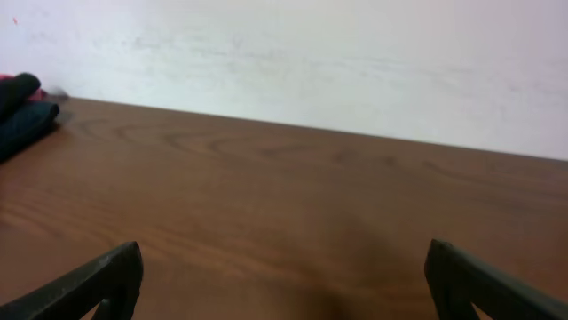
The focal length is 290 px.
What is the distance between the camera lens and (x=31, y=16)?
583mm

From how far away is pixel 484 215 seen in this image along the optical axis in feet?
1.422

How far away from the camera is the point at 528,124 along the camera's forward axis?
0.515 meters

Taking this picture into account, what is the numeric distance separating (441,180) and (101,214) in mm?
546

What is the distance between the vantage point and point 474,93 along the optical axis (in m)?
0.502

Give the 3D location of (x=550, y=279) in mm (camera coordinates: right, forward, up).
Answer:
(335, 356, -150)

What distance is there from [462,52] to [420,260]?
0.340 meters

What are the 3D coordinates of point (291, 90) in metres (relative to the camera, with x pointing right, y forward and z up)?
(0.020, 0.569, 0.135)

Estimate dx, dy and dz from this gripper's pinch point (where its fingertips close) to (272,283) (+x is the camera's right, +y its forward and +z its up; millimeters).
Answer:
(-10, 250, -114)

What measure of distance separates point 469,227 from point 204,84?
0.536 meters

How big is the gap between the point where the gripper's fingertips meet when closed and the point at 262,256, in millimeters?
293

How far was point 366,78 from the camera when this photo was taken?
0.525 meters

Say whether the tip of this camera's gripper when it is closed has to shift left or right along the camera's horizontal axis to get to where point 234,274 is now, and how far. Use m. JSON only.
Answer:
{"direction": "left", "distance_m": 0.057}

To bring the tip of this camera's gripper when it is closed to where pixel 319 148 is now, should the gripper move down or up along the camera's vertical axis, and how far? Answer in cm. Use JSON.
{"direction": "up", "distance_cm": 5.4}

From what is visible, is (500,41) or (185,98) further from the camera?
(185,98)

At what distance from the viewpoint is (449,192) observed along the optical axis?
47.1 cm

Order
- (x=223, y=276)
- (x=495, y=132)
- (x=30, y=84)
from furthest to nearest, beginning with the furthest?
(x=30, y=84), (x=495, y=132), (x=223, y=276)

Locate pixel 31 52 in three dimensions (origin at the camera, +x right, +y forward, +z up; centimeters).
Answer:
(-55.8, 63.7, 23.8)

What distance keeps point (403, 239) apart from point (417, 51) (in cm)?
30.9

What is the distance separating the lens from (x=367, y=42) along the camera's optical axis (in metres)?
0.487

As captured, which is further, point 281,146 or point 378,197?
point 281,146

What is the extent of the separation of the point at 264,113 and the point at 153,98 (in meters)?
0.258

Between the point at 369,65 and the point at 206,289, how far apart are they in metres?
0.438

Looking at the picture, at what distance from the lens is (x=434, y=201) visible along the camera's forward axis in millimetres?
454

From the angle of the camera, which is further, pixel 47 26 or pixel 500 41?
pixel 47 26

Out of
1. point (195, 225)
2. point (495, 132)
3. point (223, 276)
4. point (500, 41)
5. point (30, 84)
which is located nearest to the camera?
point (223, 276)

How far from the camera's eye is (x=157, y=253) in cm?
37.1
